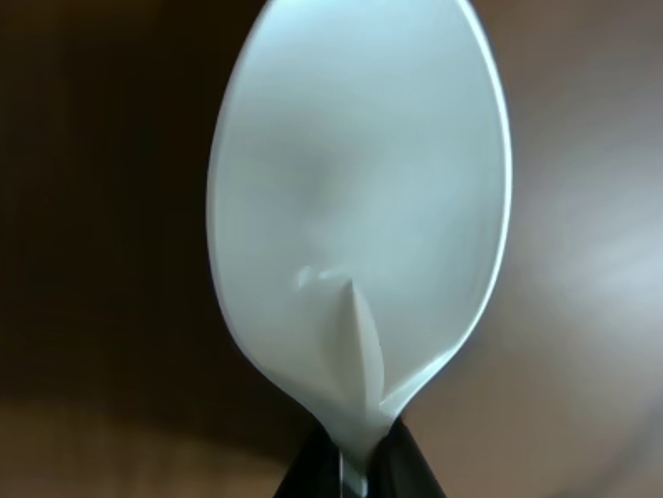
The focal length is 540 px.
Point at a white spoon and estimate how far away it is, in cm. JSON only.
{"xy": [383, 273], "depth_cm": 8.1}
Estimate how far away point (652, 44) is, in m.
0.07
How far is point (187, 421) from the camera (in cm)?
9.7
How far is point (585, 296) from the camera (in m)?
0.08
